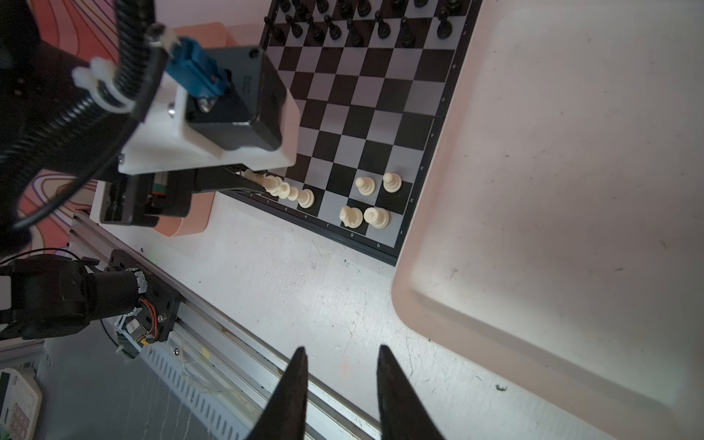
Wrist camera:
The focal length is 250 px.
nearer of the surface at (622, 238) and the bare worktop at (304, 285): the surface at (622, 238)
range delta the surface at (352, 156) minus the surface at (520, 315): 5.3 cm
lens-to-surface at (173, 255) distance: 38.1 cm
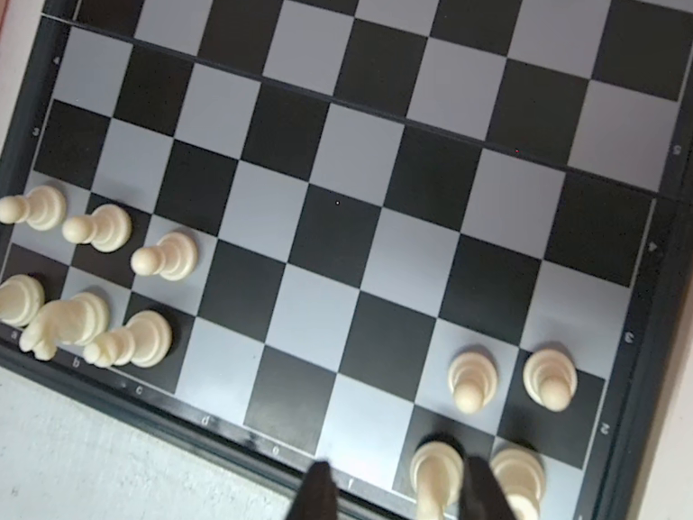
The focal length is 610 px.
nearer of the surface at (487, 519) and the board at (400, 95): the surface at (487, 519)
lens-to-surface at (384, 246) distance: 20.7 cm
